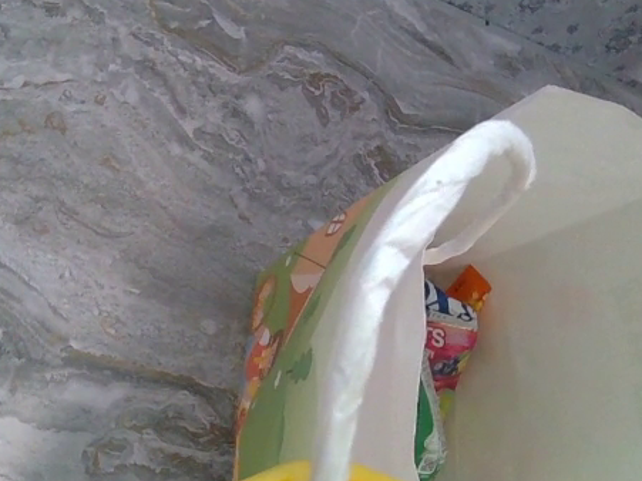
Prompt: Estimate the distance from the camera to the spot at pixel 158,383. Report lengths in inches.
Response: 13.4 inches

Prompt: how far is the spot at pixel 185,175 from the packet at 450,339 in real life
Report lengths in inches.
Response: 8.2 inches

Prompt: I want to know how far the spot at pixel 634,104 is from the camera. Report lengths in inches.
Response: 24.9 inches

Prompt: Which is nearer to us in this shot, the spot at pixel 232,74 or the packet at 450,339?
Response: The packet at 450,339

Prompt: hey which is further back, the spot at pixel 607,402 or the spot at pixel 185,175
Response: The spot at pixel 185,175

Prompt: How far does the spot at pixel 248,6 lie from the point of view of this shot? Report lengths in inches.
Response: 18.0 inches

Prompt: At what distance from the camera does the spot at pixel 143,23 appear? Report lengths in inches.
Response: 16.3 inches

